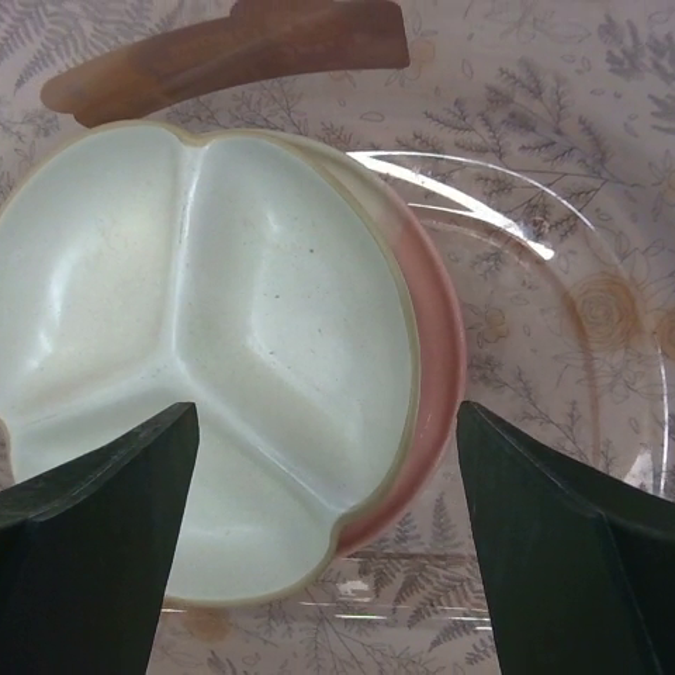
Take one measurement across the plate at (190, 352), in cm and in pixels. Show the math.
Actual size ≈ 22.2 cm
Edge pixels: (21, 183), (406, 503)
Apparent size = √((406 − 21)² + (503 − 183)²) = 501 px
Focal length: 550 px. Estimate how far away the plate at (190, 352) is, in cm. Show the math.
Depth = focal length × actual size / apparent size = 550 × 22.2 / 501 = 24.4 cm
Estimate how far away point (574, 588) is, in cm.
7.7
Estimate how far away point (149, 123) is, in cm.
22.4
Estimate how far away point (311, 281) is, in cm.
23.9
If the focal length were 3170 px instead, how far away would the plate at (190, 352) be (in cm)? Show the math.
Depth = focal length × actual size / apparent size = 3170 × 22.2 / 501 = 140.5 cm
